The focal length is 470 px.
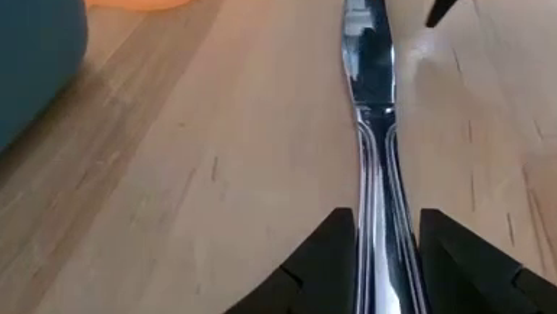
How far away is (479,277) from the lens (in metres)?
0.068

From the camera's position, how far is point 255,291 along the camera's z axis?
0.069 metres

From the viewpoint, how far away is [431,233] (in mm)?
88

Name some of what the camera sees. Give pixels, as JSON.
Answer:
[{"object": "silver table knife", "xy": [371, 77]}]

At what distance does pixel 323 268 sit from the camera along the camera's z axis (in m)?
0.075

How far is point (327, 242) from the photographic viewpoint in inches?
3.37

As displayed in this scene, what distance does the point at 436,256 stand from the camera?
3.24 inches
